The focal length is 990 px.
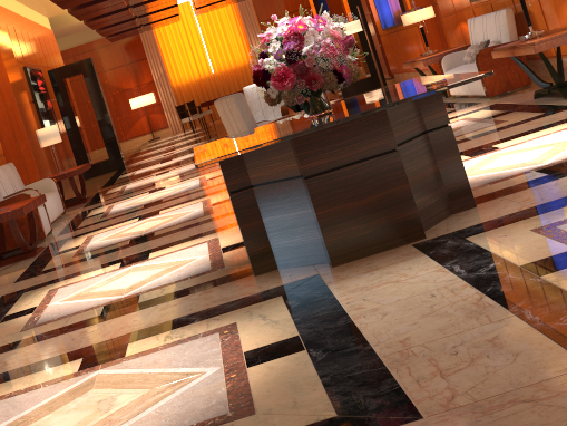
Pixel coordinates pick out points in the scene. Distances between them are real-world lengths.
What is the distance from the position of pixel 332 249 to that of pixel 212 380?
1.52 metres

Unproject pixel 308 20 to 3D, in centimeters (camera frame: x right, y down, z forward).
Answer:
(14, -110, 565)

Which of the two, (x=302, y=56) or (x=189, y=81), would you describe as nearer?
(x=302, y=56)

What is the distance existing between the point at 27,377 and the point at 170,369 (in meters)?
1.02

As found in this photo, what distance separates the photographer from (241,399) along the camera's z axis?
3638mm

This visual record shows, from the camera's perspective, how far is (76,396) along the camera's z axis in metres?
4.31

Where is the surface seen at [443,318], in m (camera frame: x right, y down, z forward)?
(0.60, 0.39, 3.89)

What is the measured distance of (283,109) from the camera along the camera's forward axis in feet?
41.7

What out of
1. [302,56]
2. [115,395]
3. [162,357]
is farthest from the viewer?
[302,56]

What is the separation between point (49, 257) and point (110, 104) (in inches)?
921

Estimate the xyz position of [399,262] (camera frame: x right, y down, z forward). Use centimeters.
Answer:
(56, 24, 499)

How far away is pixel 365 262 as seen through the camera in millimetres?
5211

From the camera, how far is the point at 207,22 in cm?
3221

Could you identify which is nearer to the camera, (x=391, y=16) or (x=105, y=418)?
(x=105, y=418)

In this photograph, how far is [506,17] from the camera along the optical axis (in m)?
11.4

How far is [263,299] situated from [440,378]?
1894 millimetres

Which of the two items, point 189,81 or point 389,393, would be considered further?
point 189,81

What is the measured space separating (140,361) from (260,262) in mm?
1291

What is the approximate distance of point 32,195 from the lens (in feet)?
37.7

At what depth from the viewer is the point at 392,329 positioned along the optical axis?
3.94 m

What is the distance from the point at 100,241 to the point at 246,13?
23.7m

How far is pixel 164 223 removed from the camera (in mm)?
9362

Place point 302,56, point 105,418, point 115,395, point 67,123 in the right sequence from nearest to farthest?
point 105,418 → point 115,395 → point 302,56 → point 67,123
